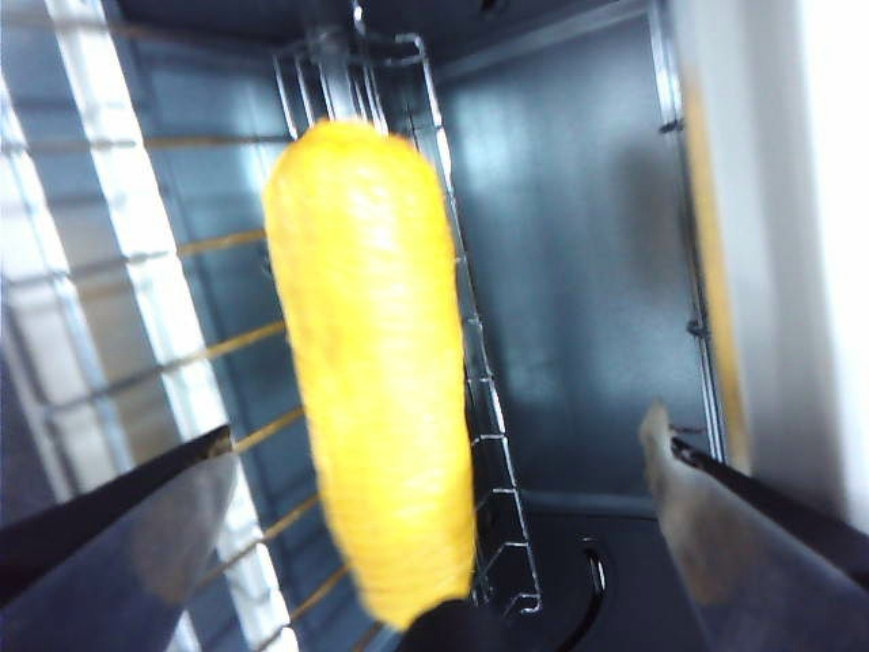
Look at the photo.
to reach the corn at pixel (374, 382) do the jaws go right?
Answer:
no
